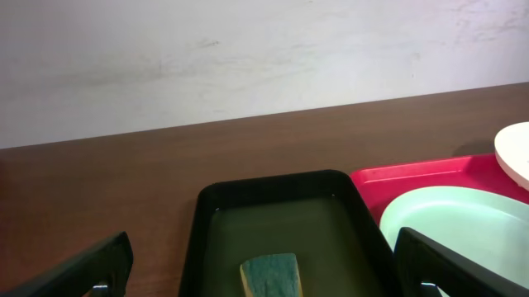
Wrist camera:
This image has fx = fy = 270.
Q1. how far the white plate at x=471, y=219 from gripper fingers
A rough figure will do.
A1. About 32 cm.

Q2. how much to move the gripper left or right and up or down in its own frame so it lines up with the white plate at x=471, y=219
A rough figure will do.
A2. 23 cm right and 13 cm down.

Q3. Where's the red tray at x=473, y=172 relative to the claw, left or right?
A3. Right.

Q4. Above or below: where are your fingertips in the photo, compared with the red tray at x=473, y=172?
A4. Below.

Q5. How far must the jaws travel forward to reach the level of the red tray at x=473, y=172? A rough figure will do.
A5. About 25 cm.

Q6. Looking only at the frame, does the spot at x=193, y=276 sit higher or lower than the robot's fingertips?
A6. Lower.

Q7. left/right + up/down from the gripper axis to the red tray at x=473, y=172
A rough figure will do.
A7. 29 cm right and 12 cm down.

